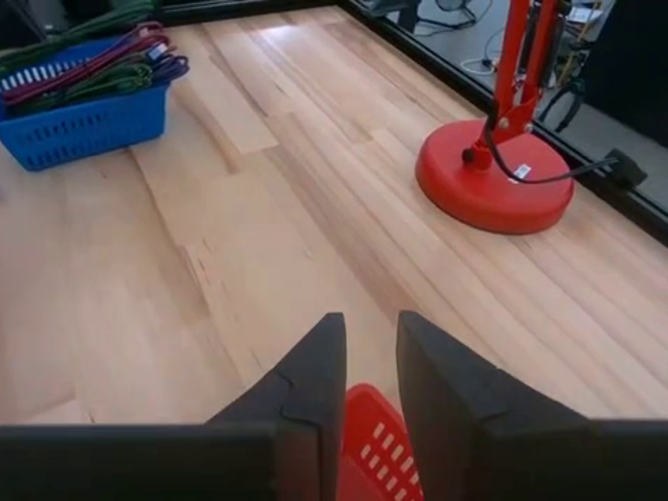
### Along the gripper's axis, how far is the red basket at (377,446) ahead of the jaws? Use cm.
Estimated 8.8 cm.

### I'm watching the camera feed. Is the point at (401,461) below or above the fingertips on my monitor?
In the camera image, the point at (401,461) is below the fingertips.

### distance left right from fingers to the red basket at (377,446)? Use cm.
My estimate is 1.3 cm right.

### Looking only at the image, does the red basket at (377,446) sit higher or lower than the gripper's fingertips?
The red basket at (377,446) is lower in the image.

